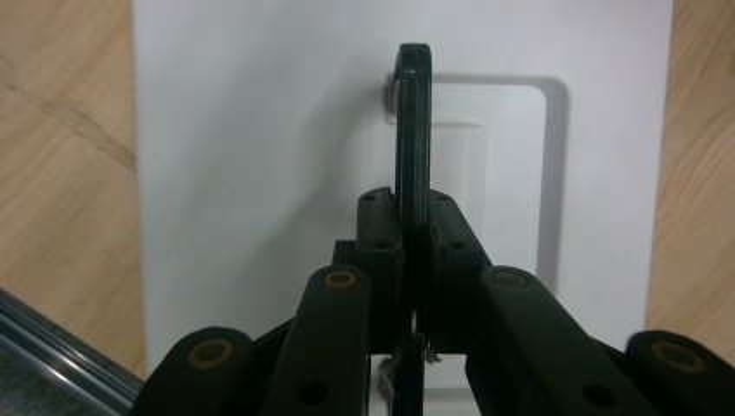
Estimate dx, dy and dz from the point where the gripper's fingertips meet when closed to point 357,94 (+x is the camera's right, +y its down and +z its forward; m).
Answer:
(-0.013, -0.047, 0.019)

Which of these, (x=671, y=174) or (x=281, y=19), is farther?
(x=671, y=174)

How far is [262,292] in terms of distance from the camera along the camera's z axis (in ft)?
0.51

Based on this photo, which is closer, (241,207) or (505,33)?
(505,33)

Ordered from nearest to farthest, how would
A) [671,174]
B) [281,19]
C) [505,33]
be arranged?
1. [505,33]
2. [281,19]
3. [671,174]

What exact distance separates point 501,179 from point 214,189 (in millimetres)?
105

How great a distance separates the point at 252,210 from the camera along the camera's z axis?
14.5cm

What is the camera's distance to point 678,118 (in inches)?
5.90

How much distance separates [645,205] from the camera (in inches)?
5.04

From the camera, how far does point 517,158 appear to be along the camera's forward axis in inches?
4.58

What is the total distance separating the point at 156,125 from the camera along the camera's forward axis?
144 millimetres

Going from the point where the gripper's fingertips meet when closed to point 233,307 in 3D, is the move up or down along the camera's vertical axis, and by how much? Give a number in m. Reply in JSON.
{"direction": "down", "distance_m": 0.034}

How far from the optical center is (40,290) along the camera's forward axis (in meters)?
0.16

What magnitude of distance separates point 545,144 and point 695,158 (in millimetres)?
87

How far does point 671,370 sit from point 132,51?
18.9cm

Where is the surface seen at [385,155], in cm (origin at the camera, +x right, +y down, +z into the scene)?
(0.6, -1.8, 12.6)

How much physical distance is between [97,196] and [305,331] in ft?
0.47

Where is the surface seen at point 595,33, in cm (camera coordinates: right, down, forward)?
(6.6, -5.1, 10.9)

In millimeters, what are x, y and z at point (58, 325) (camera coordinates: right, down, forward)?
(-139, 52, 167)

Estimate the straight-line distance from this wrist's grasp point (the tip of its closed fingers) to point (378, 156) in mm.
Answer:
29

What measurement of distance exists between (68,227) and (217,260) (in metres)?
0.07

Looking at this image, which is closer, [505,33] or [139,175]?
[505,33]

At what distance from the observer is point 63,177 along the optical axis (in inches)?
6.17

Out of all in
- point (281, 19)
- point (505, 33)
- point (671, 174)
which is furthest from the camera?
point (671, 174)

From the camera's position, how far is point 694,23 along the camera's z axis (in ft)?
0.48

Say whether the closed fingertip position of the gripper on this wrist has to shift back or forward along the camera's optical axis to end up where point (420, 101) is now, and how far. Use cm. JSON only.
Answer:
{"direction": "back", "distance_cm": 3.4}

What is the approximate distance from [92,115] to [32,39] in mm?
37
